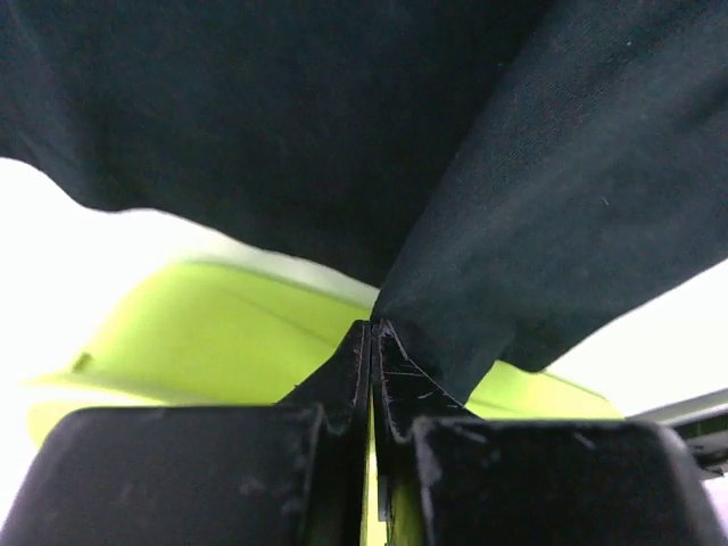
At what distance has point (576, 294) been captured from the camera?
0.187 m

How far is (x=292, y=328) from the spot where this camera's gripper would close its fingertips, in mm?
55

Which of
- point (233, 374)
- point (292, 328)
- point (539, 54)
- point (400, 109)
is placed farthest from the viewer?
point (292, 328)

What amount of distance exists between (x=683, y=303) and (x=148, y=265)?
0.819ft

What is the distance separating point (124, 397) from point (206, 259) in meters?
0.081

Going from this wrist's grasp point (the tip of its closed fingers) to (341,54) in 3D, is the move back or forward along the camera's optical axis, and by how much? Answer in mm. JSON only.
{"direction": "back", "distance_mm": 26}

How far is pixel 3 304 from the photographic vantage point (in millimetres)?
277

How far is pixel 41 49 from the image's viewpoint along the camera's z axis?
0.132m

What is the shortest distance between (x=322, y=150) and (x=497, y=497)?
135mm

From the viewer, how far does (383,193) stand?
0.162 meters

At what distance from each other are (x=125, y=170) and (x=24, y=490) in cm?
16.0

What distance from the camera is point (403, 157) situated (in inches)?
5.85

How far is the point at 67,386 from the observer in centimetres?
14.7

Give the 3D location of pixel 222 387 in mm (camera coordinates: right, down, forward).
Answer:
(-53, 41, 161)

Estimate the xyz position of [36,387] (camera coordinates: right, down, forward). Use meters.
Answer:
(-0.115, 0.039, 0.151)

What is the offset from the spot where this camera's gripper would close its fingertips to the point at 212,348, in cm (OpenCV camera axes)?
(-6.2, 1.0, 2.2)

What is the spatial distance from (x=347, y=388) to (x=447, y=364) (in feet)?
0.408

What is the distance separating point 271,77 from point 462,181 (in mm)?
64

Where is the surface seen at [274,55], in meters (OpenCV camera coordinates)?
(-0.027, -0.062, 0.126)

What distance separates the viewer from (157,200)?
0.587 feet

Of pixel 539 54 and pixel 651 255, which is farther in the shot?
pixel 651 255

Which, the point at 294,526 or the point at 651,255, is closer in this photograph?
the point at 294,526

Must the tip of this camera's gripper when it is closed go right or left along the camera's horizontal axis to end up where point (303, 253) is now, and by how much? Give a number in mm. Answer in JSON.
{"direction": "left", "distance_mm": 30}

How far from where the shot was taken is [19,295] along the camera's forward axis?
0.869 feet

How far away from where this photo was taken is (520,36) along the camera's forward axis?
0.374ft

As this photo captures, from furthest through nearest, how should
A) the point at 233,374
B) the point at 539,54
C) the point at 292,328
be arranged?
the point at 292,328, the point at 233,374, the point at 539,54

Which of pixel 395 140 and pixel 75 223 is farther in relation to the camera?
pixel 75 223
